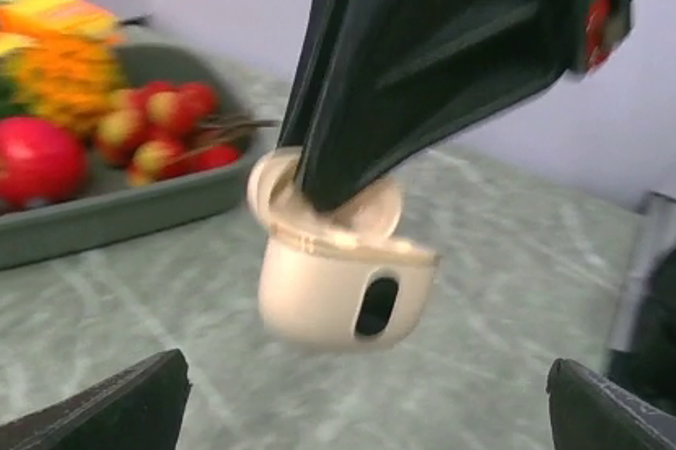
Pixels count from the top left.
Query: How much left-right adjustment before the fingers are lined up with the case at (341, 271), in m?
Result: left 0.007 m
Query: How far must the end effector move forward until its tips are level with the case at (341, 271), in m?
Result: 0.023 m
